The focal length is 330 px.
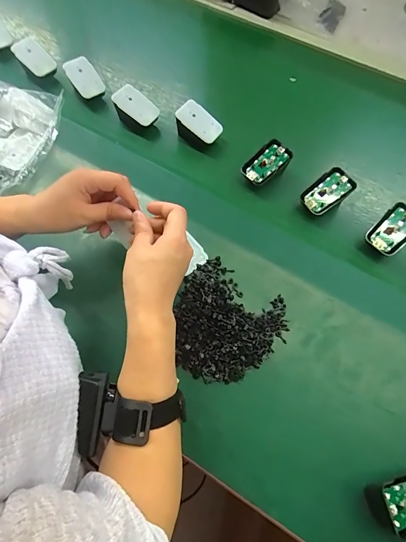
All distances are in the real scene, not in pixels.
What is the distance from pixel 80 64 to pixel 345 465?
25.22 inches

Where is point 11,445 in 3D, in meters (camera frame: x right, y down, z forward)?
(-0.109, 0.099, 0.188)

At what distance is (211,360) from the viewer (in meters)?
0.38

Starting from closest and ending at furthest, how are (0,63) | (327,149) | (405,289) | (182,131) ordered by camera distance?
1. (405,289)
2. (182,131)
3. (0,63)
4. (327,149)

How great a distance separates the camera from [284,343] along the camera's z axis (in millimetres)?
394

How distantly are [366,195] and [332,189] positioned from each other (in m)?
0.32

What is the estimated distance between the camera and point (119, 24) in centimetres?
76.7

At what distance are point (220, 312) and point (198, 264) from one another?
0.235 feet

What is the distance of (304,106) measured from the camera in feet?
2.14

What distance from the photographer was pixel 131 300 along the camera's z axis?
0.982ft

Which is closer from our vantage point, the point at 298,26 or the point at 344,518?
the point at 344,518

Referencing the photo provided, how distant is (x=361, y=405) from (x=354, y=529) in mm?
114

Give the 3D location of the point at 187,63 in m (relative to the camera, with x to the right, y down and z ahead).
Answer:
(-0.035, -0.463, 0.739)

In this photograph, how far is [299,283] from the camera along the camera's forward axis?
434mm

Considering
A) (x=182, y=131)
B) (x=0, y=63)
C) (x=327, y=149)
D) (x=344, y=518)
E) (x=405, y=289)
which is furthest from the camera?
(x=327, y=149)

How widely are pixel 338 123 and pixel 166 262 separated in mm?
540

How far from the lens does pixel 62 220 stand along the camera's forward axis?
1.145ft

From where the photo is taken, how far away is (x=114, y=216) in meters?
0.36

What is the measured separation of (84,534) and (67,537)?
0.01 m

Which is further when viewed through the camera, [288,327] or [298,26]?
[298,26]

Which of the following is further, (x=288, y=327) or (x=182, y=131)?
(x=182, y=131)

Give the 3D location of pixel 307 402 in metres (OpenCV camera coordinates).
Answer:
(0.118, 0.148, 0.372)

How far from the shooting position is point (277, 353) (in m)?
0.39
